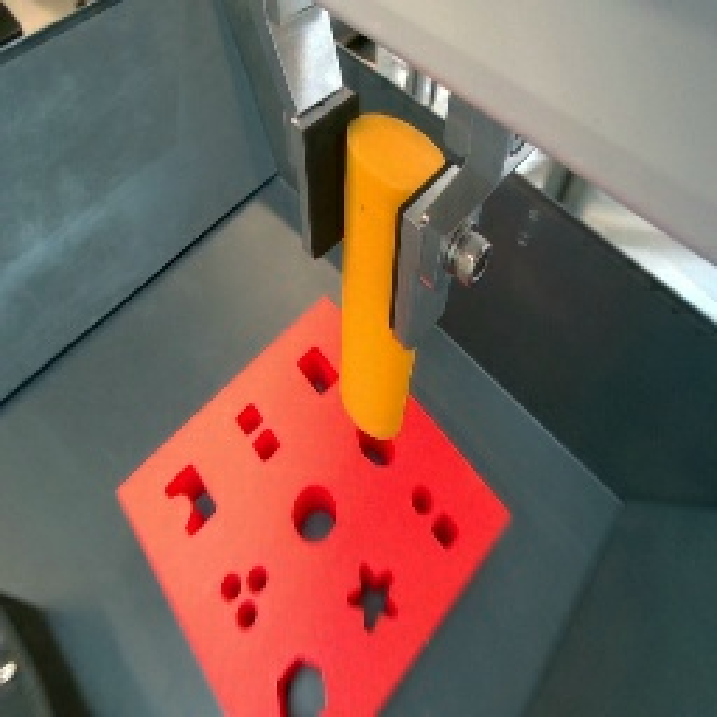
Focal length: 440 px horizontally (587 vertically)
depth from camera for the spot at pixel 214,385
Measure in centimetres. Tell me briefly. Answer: Approximately 45.3 cm.
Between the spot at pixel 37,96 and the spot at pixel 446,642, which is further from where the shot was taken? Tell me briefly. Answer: It's the spot at pixel 37,96.
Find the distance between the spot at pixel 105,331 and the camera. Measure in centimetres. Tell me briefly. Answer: Roughly 47.8 cm from the viewpoint.
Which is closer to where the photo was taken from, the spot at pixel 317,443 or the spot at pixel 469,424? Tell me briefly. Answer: The spot at pixel 317,443 is nearer.
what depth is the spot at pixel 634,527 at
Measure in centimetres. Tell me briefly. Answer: 38.4 cm, roughly.
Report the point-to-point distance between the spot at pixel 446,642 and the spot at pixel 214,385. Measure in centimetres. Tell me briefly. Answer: Roughly 28.6 cm.
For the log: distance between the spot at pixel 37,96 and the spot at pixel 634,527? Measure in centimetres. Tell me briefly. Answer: Straight line: 65.6 cm.
